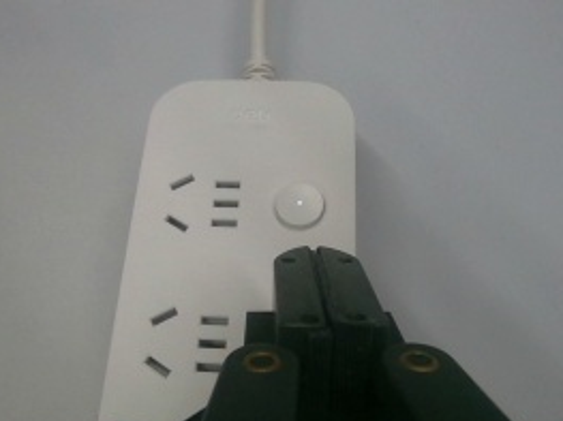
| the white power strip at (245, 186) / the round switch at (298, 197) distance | 17 millimeters |
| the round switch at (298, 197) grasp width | 15 millimeters |
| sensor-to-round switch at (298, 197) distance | 139 millimeters |
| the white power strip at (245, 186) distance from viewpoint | 143 millimeters |
